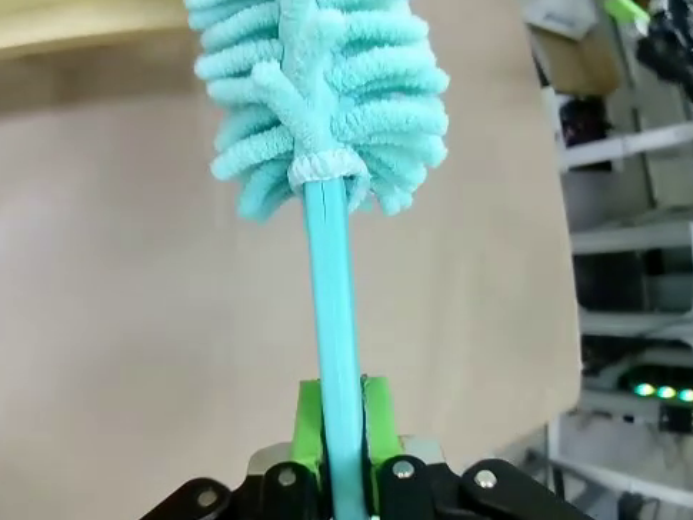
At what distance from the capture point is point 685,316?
4.535ft

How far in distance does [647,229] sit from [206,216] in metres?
1.520

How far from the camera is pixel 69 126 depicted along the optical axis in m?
0.364

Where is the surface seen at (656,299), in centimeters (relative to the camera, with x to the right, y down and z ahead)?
(136.7, 17.0, 200.0)

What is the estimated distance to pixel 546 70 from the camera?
2.004m

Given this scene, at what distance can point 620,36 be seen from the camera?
2348 millimetres

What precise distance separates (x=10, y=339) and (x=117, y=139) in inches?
7.18

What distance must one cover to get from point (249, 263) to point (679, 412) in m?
1.625

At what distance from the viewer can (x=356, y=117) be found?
4.50 inches

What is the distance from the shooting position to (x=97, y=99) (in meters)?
0.376

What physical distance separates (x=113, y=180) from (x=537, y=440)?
204.4cm

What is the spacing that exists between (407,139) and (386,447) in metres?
0.072

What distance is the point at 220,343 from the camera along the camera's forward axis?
42.0cm

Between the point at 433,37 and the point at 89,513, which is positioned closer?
the point at 89,513

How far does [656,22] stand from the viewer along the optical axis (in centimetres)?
37.0

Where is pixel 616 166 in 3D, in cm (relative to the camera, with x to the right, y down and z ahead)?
(130.8, -44.6, 224.8)

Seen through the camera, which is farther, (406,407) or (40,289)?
(406,407)

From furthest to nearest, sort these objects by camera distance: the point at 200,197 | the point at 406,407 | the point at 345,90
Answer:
the point at 406,407, the point at 200,197, the point at 345,90

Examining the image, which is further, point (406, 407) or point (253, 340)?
point (406, 407)

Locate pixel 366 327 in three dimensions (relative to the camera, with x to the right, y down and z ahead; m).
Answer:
(0.019, 0.064, 0.489)

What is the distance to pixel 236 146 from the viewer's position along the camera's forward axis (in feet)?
0.400

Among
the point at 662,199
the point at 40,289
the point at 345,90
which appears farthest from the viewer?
the point at 662,199

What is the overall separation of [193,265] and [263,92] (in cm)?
32.2
